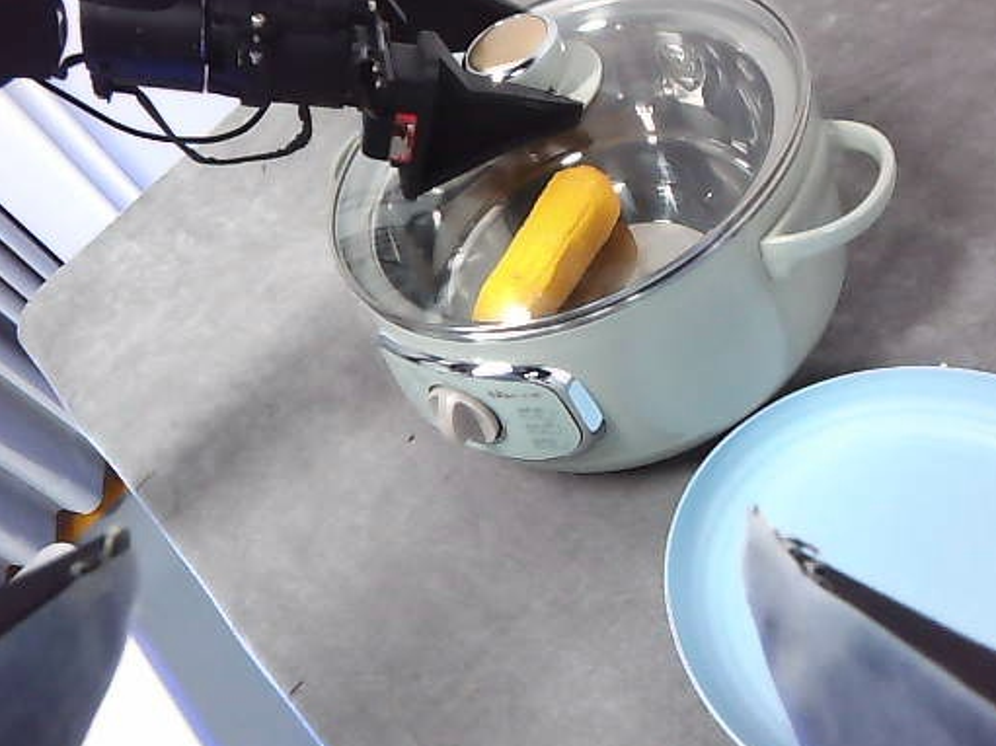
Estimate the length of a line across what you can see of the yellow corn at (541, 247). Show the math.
Physical size ~ 4.2 cm
Edges: (517, 232), (583, 274)
Size in pixels = sqrt((583 - 517)**2 + (274 - 232)**2) = 78 px
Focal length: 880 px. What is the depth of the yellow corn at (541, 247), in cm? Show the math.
Distance from the camera = focal length * physical size / size in pixels = 880 * 4.2 / 78 = 47.4 cm
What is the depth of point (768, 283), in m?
0.373
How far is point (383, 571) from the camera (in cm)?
48.7
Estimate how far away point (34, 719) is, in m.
0.099
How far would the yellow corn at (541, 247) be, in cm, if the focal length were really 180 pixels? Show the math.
Distance from the camera = focal length * physical size / size in pixels = 180 * 4.2 / 78 = 9.7 cm
